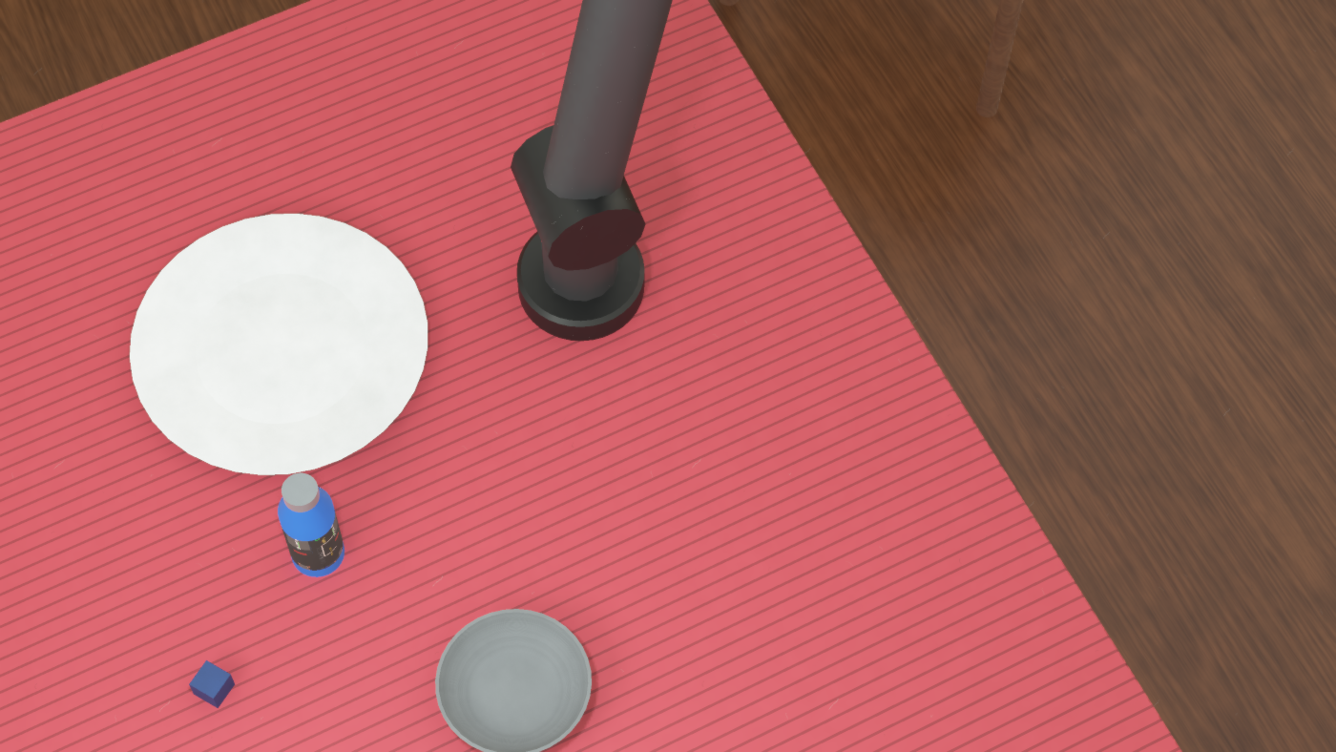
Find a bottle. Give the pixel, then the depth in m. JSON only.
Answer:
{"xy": [310, 526], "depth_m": 2.026}

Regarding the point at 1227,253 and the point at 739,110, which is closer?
the point at 739,110

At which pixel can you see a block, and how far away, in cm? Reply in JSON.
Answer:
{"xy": [212, 684], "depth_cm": 203.9}

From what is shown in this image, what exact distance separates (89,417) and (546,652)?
18.63 inches

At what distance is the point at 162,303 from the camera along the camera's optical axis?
7.282ft

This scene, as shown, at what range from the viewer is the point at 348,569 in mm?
2116

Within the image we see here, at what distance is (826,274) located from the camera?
225.9cm

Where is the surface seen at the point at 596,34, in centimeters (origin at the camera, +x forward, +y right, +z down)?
(187.8, -5.5, -26.4)

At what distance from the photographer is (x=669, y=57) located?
7.773ft

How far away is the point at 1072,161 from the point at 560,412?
3.885ft

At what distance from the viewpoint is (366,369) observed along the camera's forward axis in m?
2.200

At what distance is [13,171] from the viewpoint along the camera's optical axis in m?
2.300

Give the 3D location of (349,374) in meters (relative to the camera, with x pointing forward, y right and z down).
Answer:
(2.200, -0.288, -0.001)

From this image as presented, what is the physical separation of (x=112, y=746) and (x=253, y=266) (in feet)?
1.540

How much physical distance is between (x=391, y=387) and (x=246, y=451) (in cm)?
14.1

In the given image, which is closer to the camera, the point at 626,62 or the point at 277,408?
the point at 626,62

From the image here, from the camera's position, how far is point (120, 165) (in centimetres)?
230.5

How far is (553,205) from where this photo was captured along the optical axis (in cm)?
206.1

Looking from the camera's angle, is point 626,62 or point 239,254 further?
point 239,254
